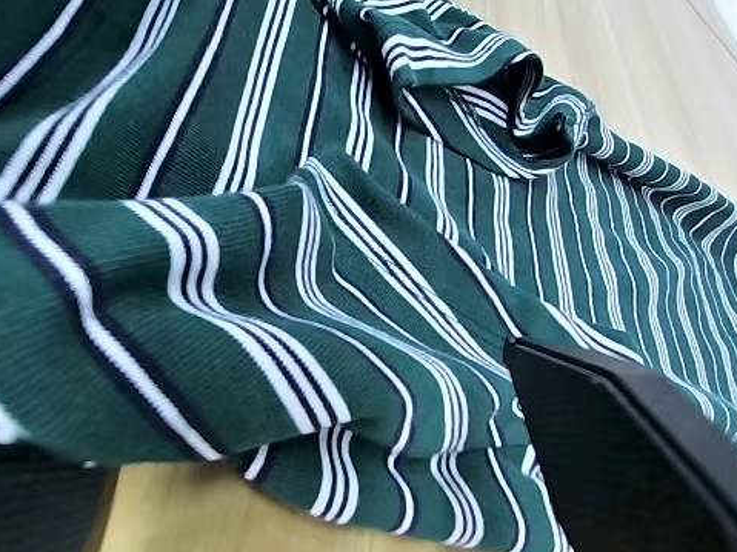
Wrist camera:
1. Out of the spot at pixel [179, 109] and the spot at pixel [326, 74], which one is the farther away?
the spot at pixel [326, 74]
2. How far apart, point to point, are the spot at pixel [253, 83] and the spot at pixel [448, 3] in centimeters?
approximately 14.3 centimetres
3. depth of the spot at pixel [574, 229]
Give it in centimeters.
approximately 24.9 centimetres
